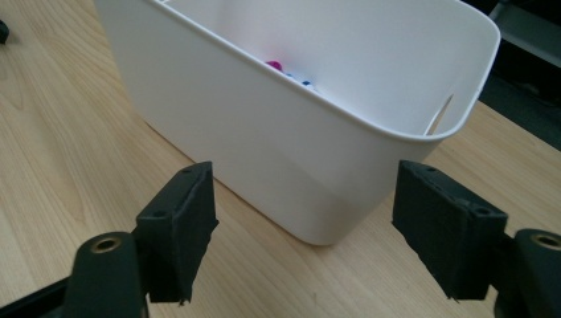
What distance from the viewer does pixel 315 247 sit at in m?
0.237

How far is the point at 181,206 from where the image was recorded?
0.072 metres

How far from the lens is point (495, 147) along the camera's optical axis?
356 millimetres

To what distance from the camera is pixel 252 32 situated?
1.127ft

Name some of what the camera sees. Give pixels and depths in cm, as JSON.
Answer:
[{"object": "bin", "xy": [265, 133], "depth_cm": 16.1}]

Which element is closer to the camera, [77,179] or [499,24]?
[77,179]

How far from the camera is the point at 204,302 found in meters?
0.199

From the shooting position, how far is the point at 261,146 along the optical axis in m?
0.173

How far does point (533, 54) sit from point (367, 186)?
220.1cm

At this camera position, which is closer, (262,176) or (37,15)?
(262,176)

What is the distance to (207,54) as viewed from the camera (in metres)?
0.146

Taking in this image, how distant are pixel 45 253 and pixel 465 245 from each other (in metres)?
0.251

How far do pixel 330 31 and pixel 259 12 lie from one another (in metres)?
0.087

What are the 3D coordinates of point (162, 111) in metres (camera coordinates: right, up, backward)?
(-0.095, 0.039, -0.232)

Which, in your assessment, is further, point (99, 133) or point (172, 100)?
point (99, 133)

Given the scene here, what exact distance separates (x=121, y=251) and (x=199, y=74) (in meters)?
0.123

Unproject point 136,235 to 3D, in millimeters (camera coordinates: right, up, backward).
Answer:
(-33, -17, -66)

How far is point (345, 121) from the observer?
122mm
